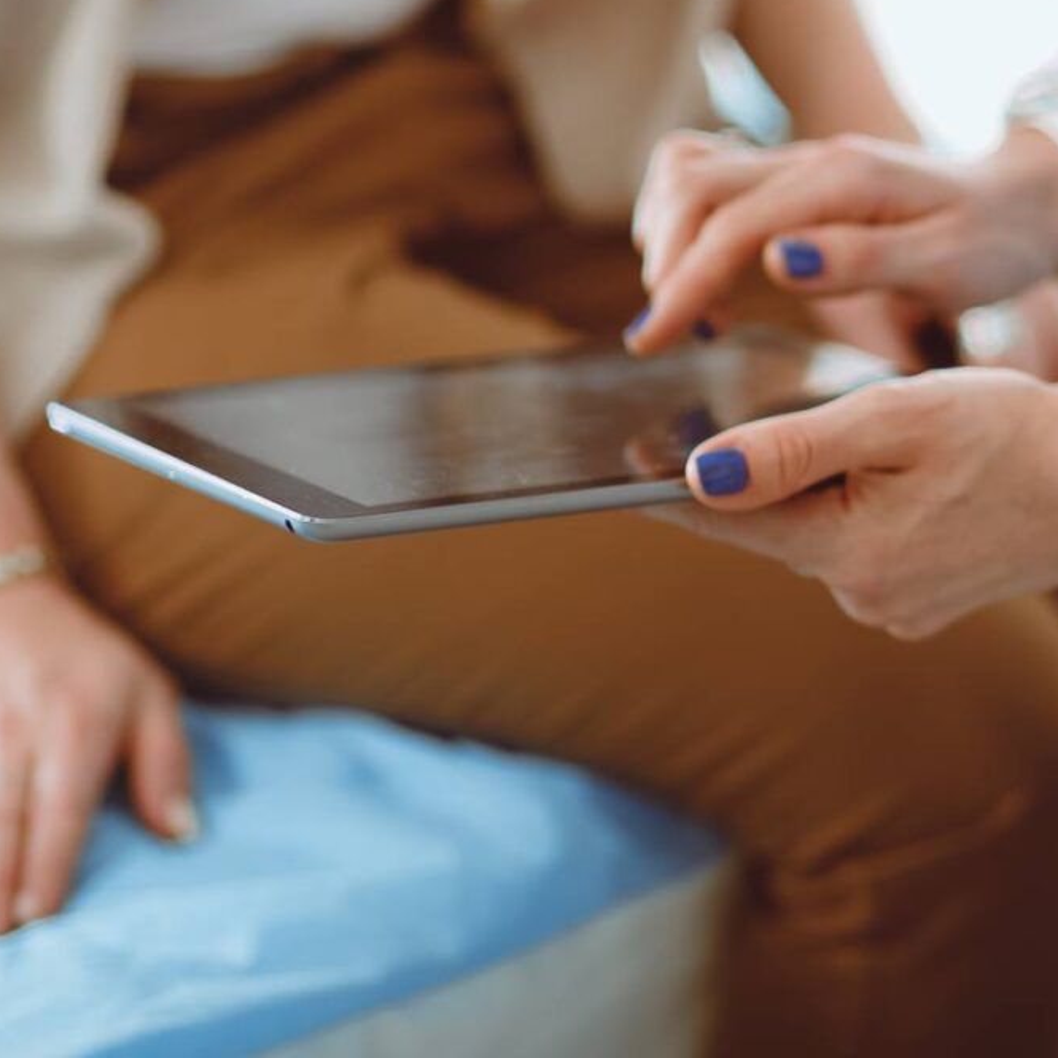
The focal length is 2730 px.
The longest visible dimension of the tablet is 22.8 cm.
